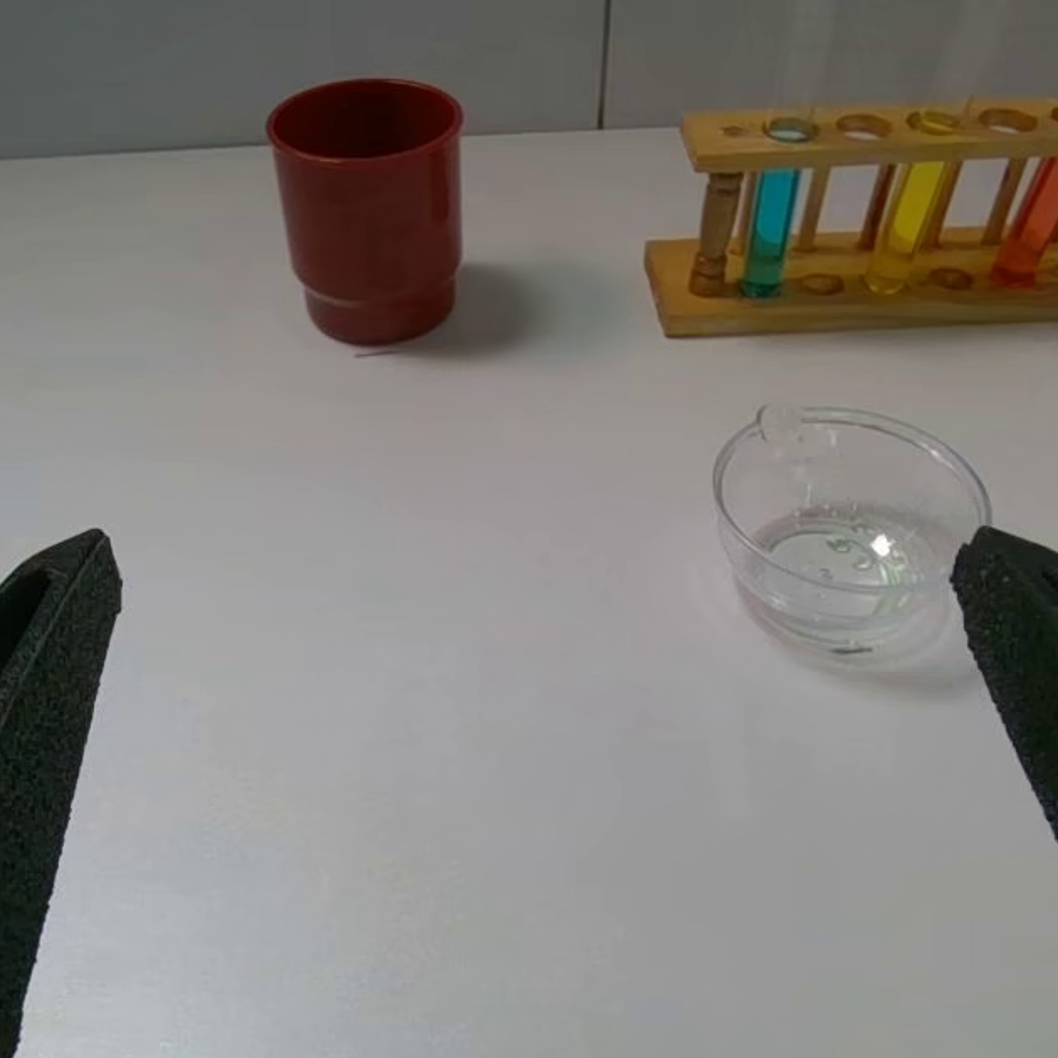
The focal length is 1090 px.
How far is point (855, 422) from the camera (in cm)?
39.3
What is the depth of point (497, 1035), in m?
0.278
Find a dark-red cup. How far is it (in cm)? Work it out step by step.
Position in the image: (368, 131)
Edges: (364, 79), (364, 343)
Size in the image = 343 - 79 = 264 px
Actual size ≈ 11.6 cm
Depth = focal length × actual size / size in the image = 1090 × 11.6 / 264 = 47.9 cm
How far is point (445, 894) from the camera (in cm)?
30.4
